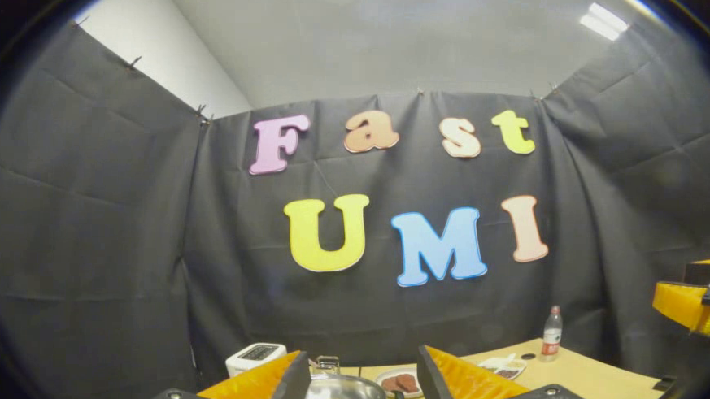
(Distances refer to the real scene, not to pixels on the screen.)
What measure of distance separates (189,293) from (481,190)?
140.4 centimetres

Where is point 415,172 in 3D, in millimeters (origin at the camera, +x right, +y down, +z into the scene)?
(259, -135, 1101)

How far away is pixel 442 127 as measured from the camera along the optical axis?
118.4 centimetres

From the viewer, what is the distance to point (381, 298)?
3.043 feet

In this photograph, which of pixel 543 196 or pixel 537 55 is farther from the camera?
pixel 537 55

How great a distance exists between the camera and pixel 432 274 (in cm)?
95.1

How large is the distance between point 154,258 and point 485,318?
4.577ft

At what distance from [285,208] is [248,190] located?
0.230m

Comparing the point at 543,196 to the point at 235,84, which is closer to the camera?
the point at 543,196

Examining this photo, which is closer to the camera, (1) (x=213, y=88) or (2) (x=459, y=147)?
(2) (x=459, y=147)

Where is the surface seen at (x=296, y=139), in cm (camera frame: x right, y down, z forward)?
(-29.2, -34.4, 124.7)

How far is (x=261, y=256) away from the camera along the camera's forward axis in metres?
1.019

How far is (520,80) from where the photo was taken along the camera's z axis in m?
2.031

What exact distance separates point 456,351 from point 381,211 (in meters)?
0.734

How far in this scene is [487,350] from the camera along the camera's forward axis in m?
0.798

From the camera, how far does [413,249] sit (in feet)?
3.219

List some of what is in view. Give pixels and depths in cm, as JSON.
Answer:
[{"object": "white toaster", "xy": [255, 356], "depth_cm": 59.4}, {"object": "small plate", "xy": [402, 382], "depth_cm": 60.9}, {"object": "bottle", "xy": [552, 333], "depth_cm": 52.6}]

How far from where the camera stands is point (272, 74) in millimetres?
2310
